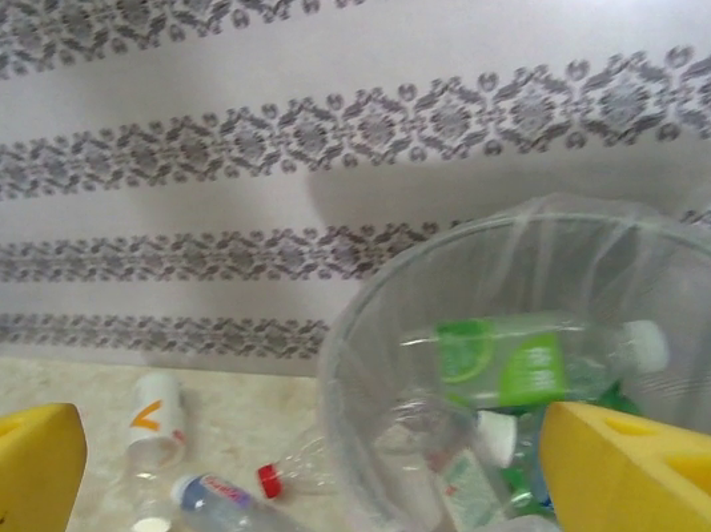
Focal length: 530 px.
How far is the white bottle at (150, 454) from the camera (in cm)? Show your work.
True span ≈ 6.3 cm
Opposite edges: (126, 453), (182, 456)
Apparent span = √((182 - 126)² + (456 - 453)²) = 56 px
Depth = focal length × true span / apparent span = 530 × 6.3 / 56 = 59.6 cm
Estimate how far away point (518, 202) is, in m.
0.44
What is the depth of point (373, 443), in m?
0.29
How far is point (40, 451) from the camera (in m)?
0.08
